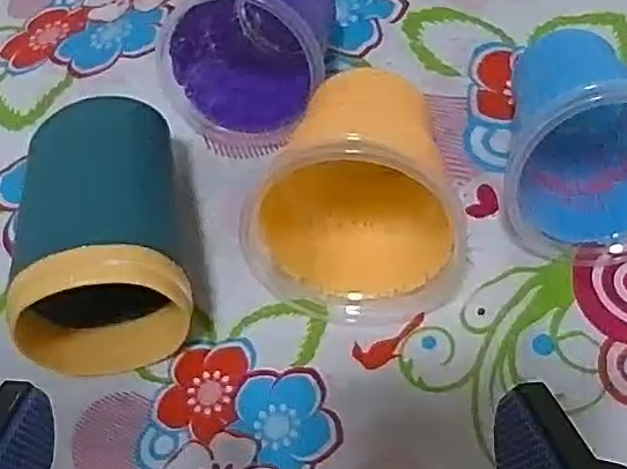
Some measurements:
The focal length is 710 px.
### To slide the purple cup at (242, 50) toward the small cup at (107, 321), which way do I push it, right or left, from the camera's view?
Left.

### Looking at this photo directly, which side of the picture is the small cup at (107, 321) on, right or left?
Left.

